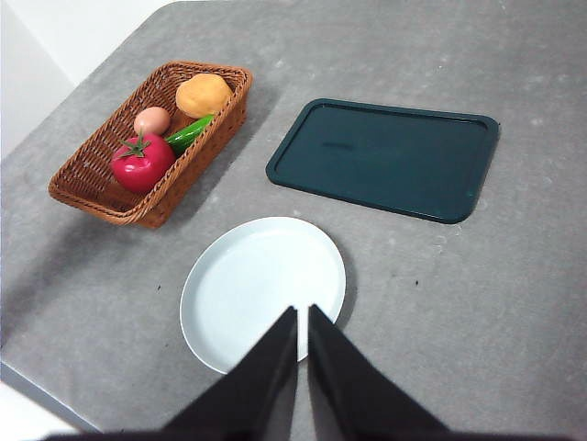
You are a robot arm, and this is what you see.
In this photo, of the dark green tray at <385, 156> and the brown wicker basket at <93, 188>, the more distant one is the brown wicker basket.
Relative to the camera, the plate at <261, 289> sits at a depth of 0.46 metres.
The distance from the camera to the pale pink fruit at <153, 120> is 0.62 metres.
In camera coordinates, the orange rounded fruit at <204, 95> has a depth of 0.59 metres.
